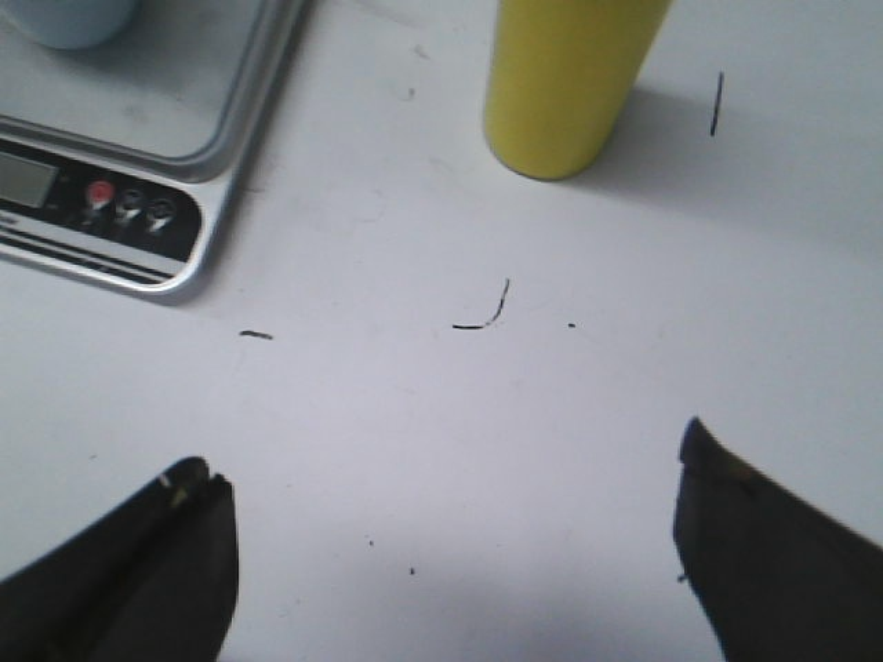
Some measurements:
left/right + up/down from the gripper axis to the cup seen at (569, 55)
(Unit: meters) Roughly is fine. The alignment correction needed for the cup seen at (569, 55) in the end effector's frame is 0.04 m to the right and 0.07 m up.
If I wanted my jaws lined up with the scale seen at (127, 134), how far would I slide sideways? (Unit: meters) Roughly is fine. About 0.14 m to the left, I think.
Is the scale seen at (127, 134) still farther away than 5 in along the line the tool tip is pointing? yes
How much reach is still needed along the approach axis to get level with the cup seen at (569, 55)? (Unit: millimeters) Something like 171 mm.
